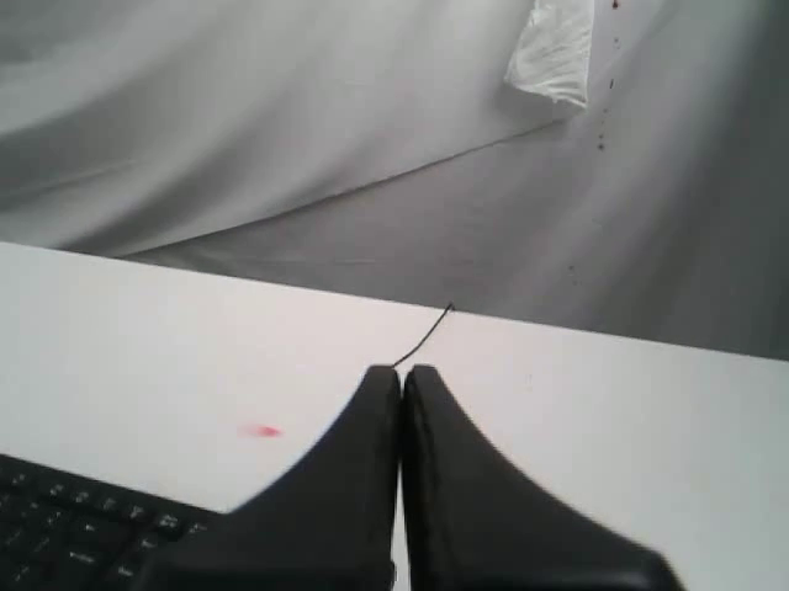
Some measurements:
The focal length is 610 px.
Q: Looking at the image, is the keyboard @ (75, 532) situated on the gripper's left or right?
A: left
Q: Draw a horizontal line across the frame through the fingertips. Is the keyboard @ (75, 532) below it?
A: yes
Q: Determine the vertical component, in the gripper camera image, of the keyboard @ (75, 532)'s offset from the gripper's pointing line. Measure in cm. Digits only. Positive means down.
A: 17.6
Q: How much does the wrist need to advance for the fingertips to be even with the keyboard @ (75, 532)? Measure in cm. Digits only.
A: 16.4
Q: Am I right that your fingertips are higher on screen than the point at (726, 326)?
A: no
